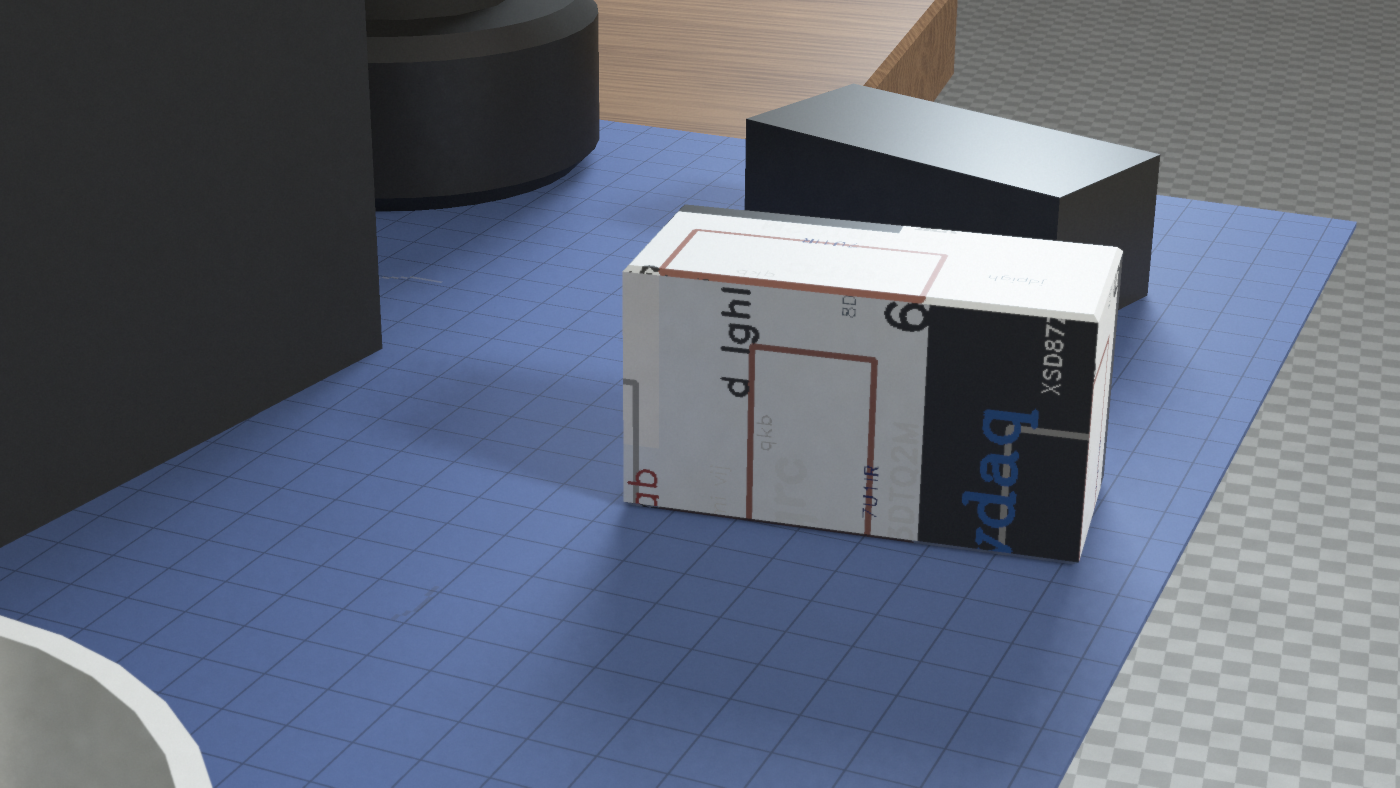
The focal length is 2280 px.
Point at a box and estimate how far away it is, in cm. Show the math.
Pixel: (870, 379)
Opposite edges: (847, 533), (877, 223)
Size in the image = sqrt((877 - 847)^2 + (533 - 223)^2) = 311 px
Real size ≈ 4.5 cm
Distance = focal length * real size / size in the image = 2280 * 4.5 / 311 = 33.0 cm
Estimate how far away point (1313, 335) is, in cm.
241.4
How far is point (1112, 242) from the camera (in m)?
0.394
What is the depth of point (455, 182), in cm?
44.5
